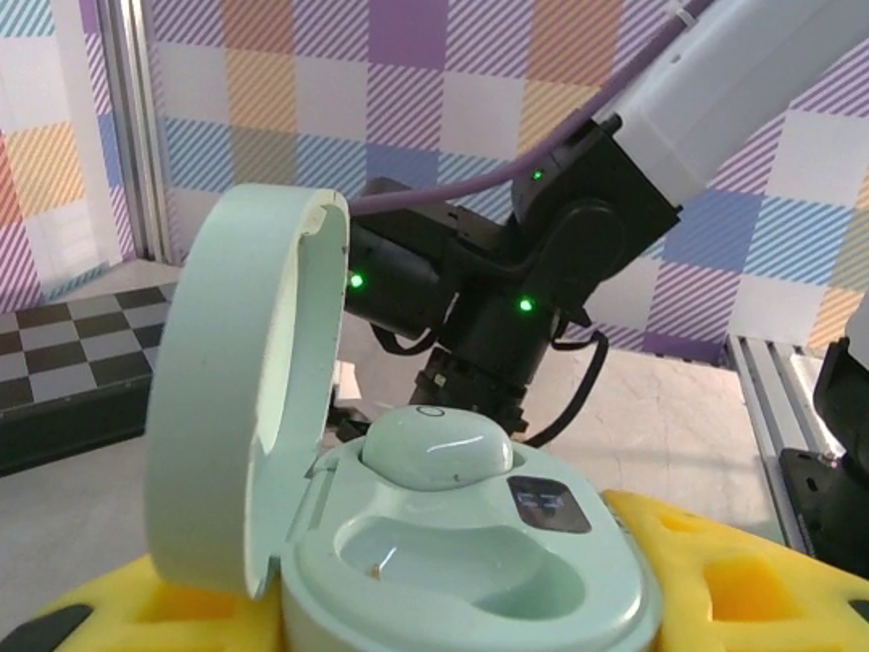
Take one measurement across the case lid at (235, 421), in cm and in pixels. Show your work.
Physical size: about 3.9 cm
Edges: (202, 586), (282, 187)
Size in pixels = sqrt((282 - 202)^2 + (586 - 187)^2) = 407 px
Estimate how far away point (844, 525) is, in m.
0.408
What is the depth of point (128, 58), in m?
0.728
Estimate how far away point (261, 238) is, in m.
0.058
